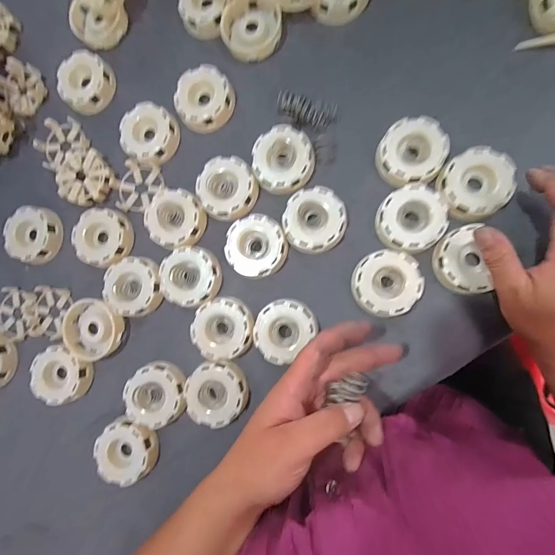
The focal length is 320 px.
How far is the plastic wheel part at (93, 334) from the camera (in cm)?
37.0
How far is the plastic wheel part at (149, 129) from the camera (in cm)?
37.5
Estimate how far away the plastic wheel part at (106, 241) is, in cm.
37.6
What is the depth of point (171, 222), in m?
0.355
